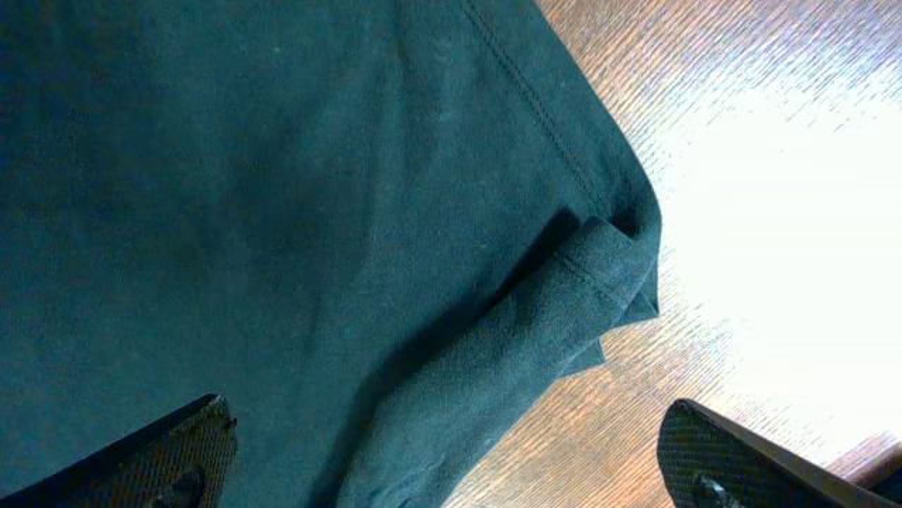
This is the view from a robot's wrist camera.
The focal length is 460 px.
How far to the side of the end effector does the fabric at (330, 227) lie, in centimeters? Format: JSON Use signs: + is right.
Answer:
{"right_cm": -5.5}
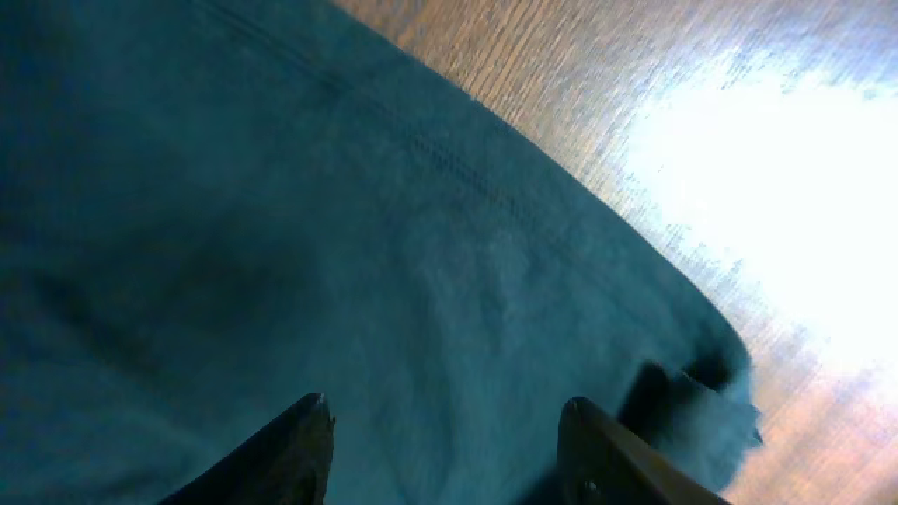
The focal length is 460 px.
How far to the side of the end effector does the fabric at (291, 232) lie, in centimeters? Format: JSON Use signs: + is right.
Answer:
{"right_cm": -5.8}
